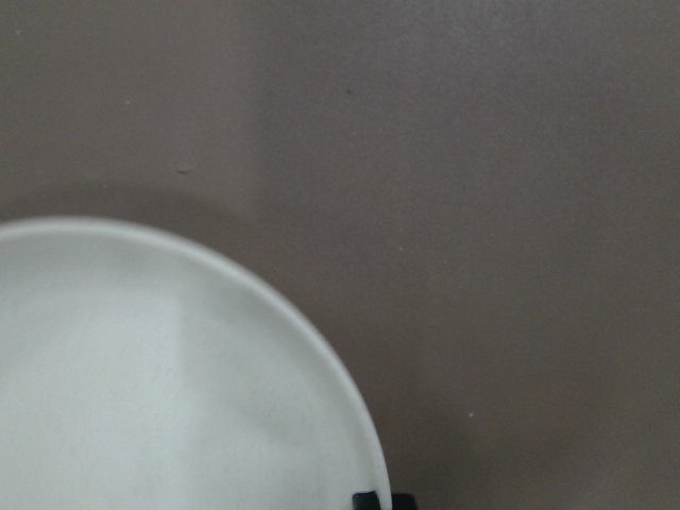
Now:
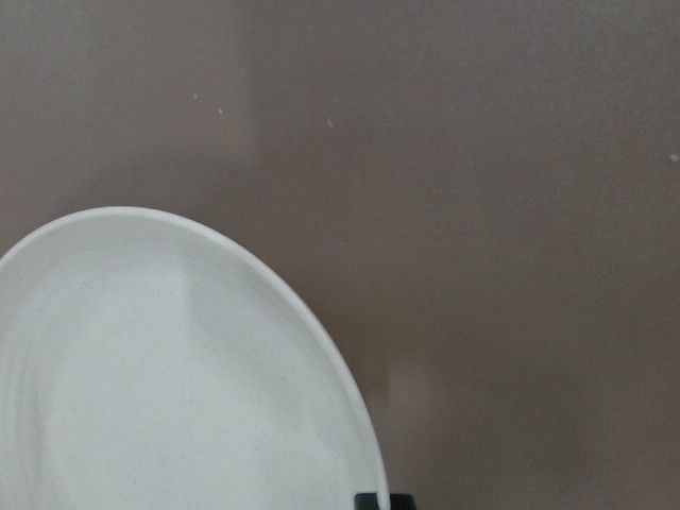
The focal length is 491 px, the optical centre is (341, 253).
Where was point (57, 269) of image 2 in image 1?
out of view
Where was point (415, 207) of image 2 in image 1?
out of view
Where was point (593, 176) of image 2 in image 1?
out of view
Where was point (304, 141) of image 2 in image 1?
out of view
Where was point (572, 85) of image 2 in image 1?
out of view
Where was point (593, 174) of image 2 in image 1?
out of view
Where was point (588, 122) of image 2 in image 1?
out of view
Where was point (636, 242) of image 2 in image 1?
out of view
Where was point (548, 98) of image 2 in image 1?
out of view
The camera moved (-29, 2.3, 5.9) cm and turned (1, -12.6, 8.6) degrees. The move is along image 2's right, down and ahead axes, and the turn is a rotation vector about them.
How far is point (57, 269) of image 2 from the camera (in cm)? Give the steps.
In image 1: out of view, so can't triangulate
Depth ≈ 21.6 cm
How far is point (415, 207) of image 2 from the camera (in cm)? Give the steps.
In image 1: out of view, so can't triangulate
Depth ≈ 19.8 cm
